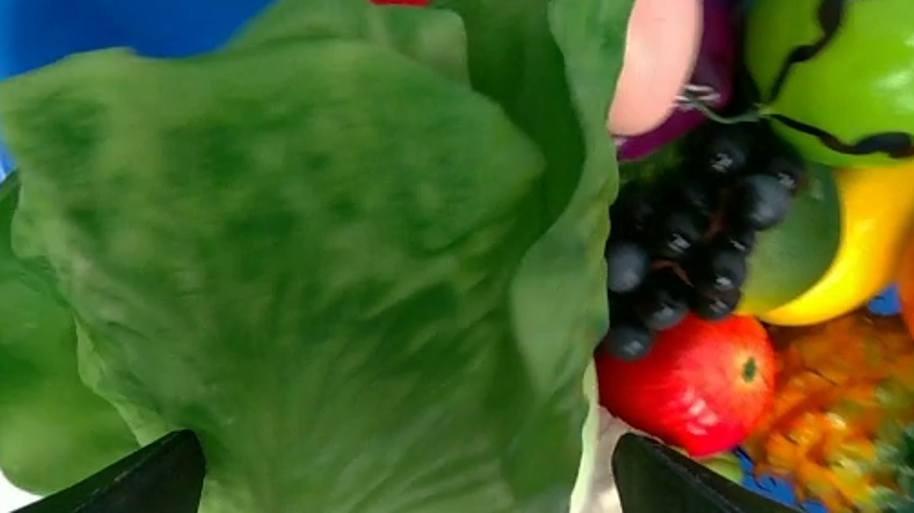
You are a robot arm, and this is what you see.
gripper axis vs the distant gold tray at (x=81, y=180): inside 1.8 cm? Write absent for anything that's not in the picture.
absent
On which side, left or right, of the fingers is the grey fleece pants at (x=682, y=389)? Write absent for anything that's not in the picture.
absent
Any lettuce in view?
yes
